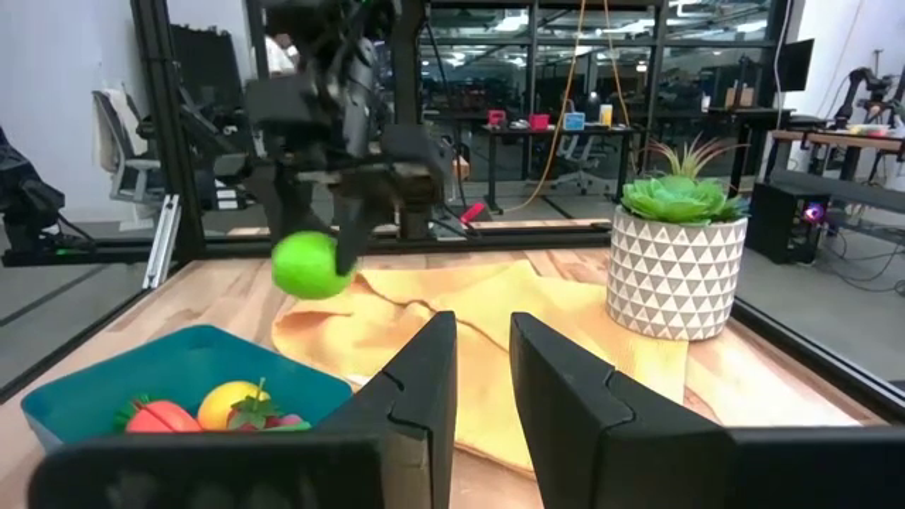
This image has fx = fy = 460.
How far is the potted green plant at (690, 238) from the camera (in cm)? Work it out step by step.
Real size ≈ 12.4 cm
Edge pixels: (614, 231), (742, 243)
Size in pixels = √((742 − 614)² + (243 − 231)²) = 129 px
Distance from the camera = focal length × real size / size in pixels = 460 × 12.4 / 129 = 44.2 cm
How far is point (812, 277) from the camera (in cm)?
298.8
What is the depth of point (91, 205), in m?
3.528
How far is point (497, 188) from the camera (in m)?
4.749
